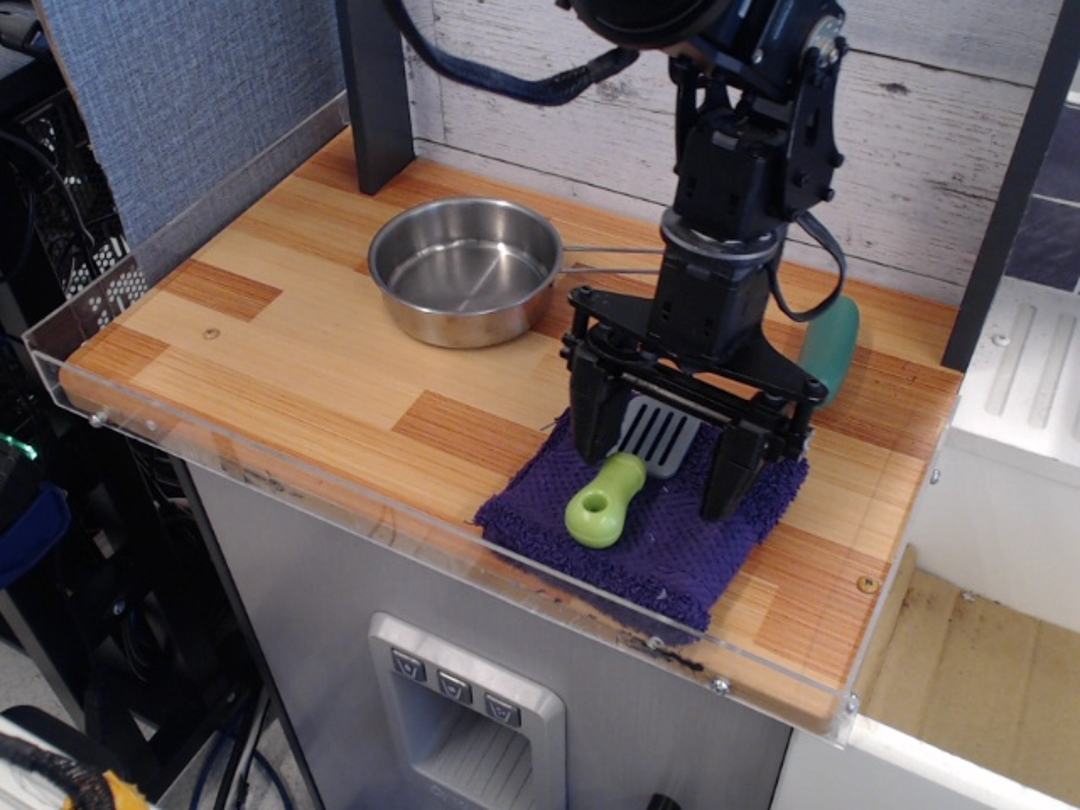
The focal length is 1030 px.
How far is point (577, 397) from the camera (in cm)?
39.4
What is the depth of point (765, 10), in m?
0.272
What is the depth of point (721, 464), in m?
0.371
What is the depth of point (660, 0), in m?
0.231
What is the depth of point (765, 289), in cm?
37.4
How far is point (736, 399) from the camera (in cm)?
37.5
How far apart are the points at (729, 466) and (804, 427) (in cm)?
3.0
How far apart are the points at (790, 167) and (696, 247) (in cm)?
3.8
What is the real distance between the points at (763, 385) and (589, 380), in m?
0.067
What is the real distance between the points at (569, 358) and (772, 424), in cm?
8.5
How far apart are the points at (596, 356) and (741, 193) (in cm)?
8.8
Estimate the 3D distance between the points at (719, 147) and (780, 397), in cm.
9.5
